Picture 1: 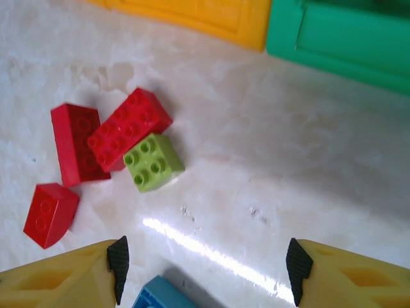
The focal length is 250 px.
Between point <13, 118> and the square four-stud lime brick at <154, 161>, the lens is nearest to the square four-stud lime brick at <154, 161>.
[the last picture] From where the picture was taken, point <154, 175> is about 17.6 centimetres away.
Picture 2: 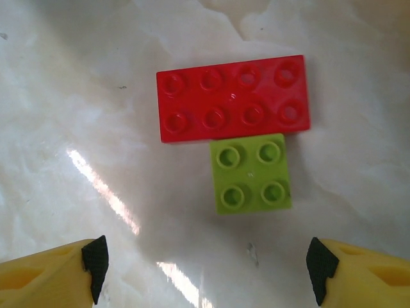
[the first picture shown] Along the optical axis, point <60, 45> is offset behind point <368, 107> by 9.9 centimetres.
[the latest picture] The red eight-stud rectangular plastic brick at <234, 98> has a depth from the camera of 10.6 centimetres.
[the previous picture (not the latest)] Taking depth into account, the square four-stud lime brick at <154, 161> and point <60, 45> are 16.8 centimetres apart.
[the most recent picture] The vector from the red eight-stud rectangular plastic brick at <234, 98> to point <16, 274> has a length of 9.4 centimetres.
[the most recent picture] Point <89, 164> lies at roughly 13.5 centimetres from the camera.
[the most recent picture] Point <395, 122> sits 11.7 centimetres from the camera.
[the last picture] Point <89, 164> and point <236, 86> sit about 8.7 centimetres from each other.
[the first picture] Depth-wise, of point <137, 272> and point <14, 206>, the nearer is point <137, 272>.
